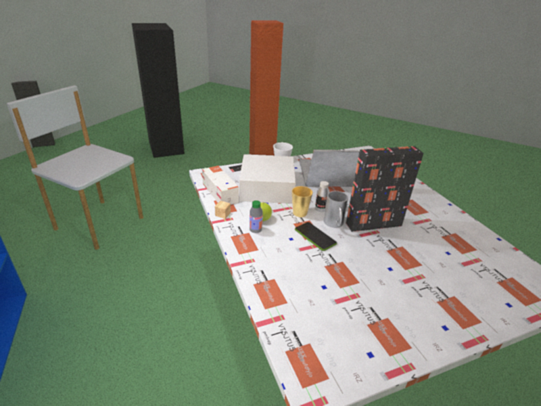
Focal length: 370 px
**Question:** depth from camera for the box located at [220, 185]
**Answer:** Its depth is about 4.6 feet.

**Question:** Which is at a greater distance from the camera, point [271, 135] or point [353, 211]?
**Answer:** Farther: point [271, 135]

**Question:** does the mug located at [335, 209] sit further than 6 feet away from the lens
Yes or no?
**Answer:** no

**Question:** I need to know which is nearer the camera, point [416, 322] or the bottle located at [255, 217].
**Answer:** Looks like point [416, 322].

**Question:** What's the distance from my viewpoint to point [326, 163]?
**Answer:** Around 4.7 feet.

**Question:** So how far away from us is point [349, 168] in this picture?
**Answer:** Estimated at 4.8 feet.

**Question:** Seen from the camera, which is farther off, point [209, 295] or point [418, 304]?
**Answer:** I think point [209, 295].

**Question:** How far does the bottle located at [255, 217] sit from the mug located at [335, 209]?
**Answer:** Looks like 0.9 feet.

